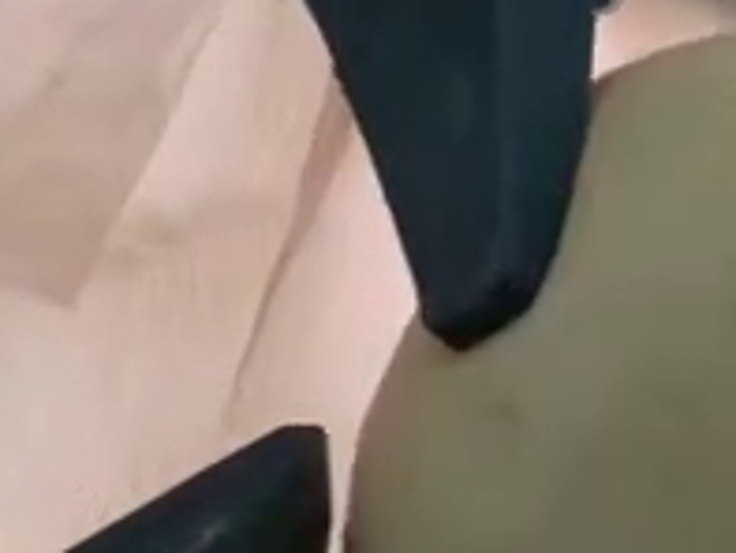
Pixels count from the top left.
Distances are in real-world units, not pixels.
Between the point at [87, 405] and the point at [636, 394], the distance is two hundred forty-six millimetres.
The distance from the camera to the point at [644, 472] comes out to eighty-four millimetres.
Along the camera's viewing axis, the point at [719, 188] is eighty-five millimetres out.
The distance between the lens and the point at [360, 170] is three hundred ninety millimetres.
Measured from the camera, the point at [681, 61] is ninety-two millimetres away.
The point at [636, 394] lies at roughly eighty-four millimetres from the camera.
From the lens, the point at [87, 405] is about three hundred thirteen millimetres away.
